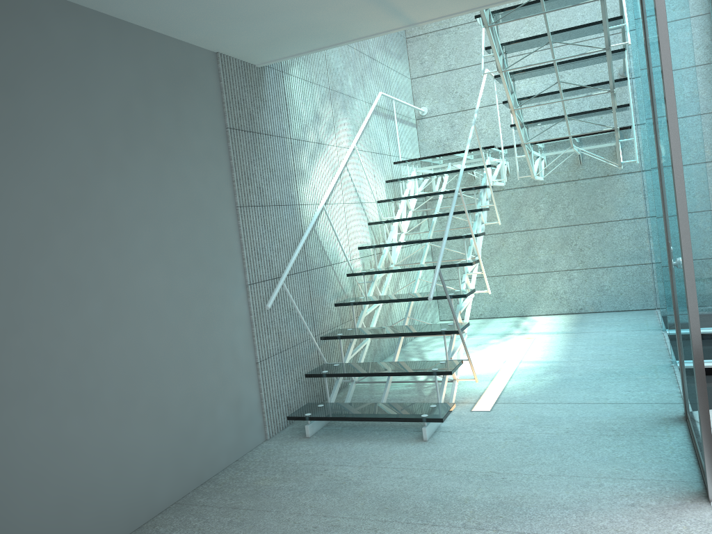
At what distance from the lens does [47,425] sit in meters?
2.04

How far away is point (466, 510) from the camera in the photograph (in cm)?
216

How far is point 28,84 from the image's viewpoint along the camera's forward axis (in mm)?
2102

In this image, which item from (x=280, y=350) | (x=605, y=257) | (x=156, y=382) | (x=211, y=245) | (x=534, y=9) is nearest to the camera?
(x=156, y=382)

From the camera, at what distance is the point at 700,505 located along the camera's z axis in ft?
6.57

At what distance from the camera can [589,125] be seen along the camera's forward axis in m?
5.48

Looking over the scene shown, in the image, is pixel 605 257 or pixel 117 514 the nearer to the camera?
pixel 117 514

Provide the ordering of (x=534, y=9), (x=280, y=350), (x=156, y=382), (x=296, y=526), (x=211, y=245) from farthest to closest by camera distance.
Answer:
(x=534, y=9) → (x=280, y=350) → (x=211, y=245) → (x=156, y=382) → (x=296, y=526)

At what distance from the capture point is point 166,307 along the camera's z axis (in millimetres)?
2609

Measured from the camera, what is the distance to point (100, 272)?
2.30 meters

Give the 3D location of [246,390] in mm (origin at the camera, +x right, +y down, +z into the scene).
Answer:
(-546, 722, 3074)

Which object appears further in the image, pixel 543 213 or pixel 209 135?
pixel 543 213

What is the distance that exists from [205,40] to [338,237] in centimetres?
168

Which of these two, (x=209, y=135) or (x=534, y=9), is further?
(x=534, y=9)

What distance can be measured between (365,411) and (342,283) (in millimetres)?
1253

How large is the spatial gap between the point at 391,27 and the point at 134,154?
1412 millimetres

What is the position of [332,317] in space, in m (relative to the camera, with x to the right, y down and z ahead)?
(-0.15, 0.47, 4.01)

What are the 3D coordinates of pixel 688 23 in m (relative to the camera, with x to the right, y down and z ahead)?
(1.88, -1.26, 3.50)

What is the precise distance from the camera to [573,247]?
5612 mm

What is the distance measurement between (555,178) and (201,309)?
12.8 feet

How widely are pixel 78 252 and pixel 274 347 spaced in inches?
53.3

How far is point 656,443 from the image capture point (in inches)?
99.9

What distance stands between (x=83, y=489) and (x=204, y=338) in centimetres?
84
